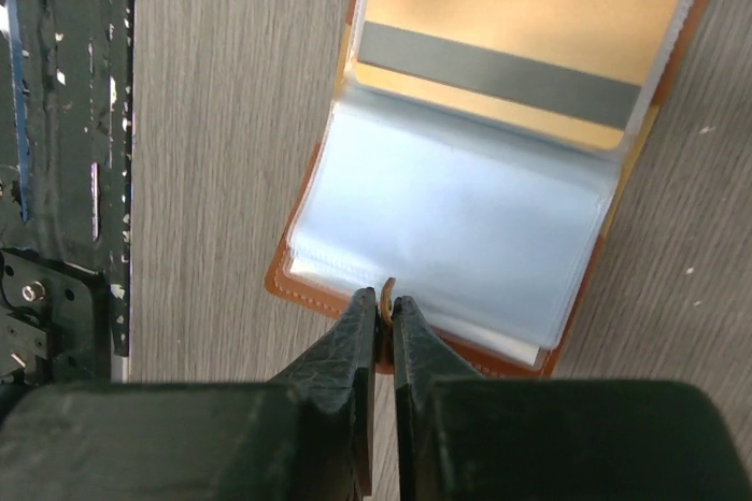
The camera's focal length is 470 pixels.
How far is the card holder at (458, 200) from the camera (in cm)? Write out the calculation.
Actual size ≈ 9.6 cm
Opposite edges: (338, 85), (619, 188)
Size in pixels = √((619 − 338)² + (188 − 85)²) = 299 px
Distance = focal length × actual size ÷ size in pixels = 470 × 9.6 ÷ 299 = 15.1 cm
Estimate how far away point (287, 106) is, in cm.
17.8
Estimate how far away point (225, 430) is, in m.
0.032
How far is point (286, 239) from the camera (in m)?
0.158
